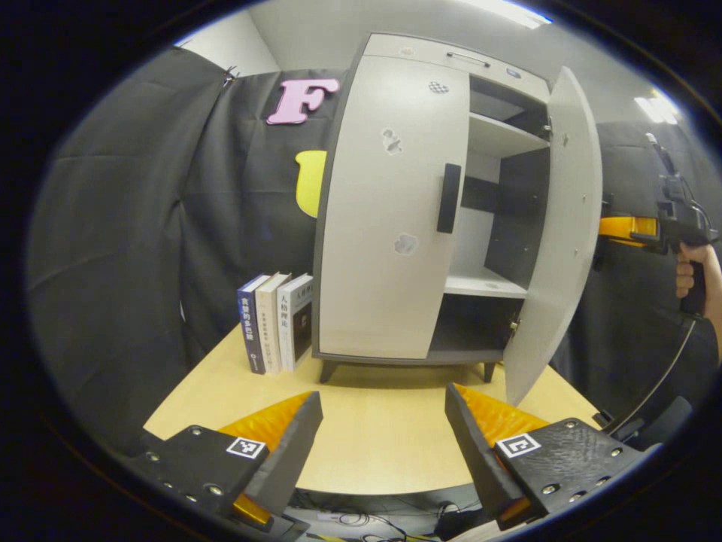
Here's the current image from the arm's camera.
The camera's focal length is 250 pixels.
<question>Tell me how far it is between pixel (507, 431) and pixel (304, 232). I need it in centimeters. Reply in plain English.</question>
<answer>Pixel (507, 431) and pixel (304, 232) are 94.6 cm apart.</answer>
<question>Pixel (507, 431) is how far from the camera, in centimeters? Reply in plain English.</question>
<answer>The camera sees pixel (507, 431) at a depth of 7.8 cm.</answer>
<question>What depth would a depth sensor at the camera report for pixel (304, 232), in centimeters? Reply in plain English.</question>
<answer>Pixel (304, 232) lies at roughly 93.5 cm from the camera.</answer>
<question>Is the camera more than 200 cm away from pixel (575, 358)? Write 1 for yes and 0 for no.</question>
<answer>0</answer>
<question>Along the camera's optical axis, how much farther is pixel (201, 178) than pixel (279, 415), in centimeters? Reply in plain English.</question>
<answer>The range offset of pixel (201, 178) beyond pixel (279, 415) is 68.4 cm.</answer>
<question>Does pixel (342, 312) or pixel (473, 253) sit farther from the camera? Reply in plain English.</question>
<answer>Of pixel (342, 312) and pixel (473, 253), the one farther from the camera is pixel (473, 253).</answer>
